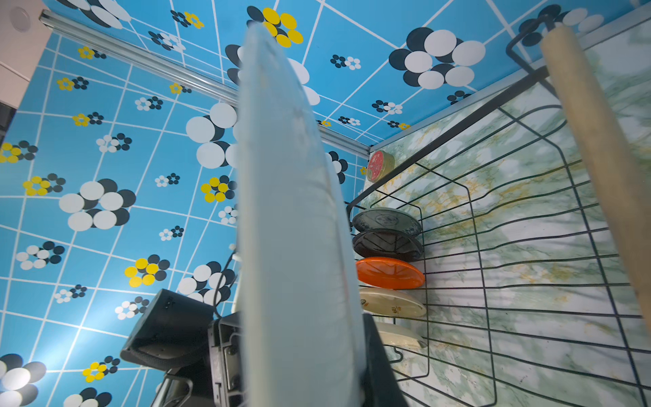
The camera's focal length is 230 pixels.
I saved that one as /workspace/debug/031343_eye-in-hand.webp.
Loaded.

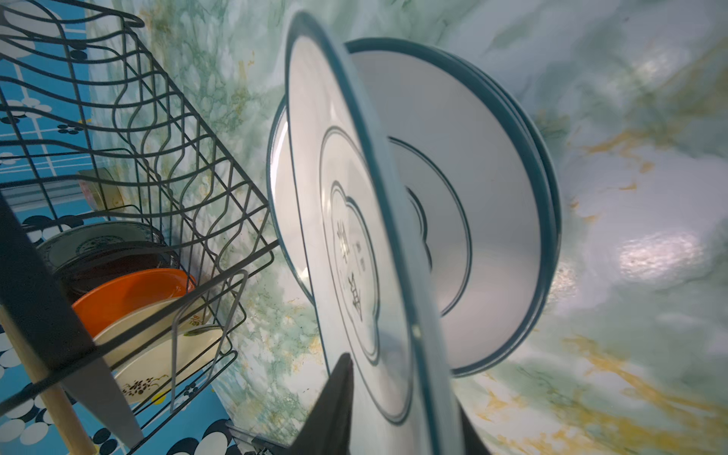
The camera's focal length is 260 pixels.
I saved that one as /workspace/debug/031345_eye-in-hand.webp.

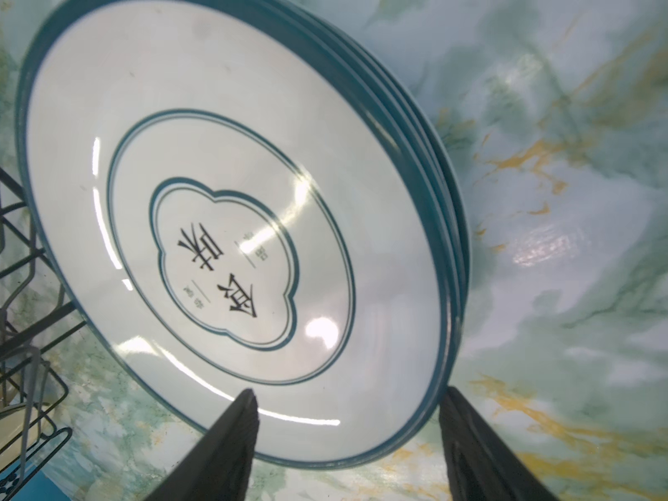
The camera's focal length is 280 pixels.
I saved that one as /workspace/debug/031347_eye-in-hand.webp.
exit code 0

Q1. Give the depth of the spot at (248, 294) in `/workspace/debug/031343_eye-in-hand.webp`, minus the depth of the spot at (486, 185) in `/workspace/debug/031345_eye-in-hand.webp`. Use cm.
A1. -4.0

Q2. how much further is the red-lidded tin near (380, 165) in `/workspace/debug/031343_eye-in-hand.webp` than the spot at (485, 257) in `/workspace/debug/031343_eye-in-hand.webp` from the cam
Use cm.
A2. 30.7

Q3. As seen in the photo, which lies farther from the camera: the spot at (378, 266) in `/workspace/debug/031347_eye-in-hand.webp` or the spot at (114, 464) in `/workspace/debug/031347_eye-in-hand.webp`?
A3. spot at (114, 464) in `/workspace/debug/031347_eye-in-hand.webp`

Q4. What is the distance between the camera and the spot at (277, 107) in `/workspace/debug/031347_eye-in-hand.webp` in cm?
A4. 7.6

